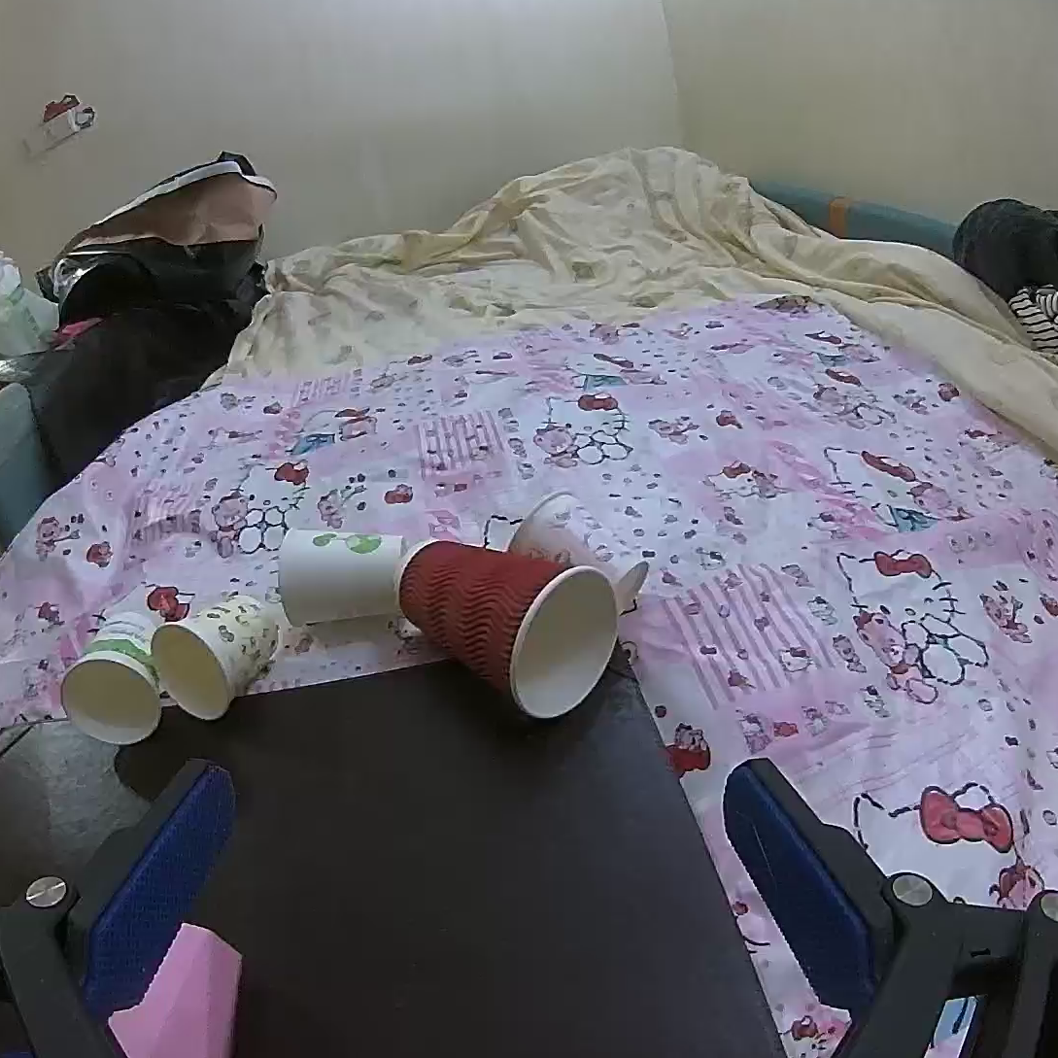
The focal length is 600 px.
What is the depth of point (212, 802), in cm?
10.1
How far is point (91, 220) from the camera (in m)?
1.16
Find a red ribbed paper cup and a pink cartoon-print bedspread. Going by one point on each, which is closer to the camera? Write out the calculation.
Red ribbed paper cup: at (531, 626), depth ≈ 29.3 cm
Pink cartoon-print bedspread: at (882, 599), depth ≈ 33.4 cm
Depths: 29.3 < 33.4
Answer: red ribbed paper cup
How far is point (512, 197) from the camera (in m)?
1.22
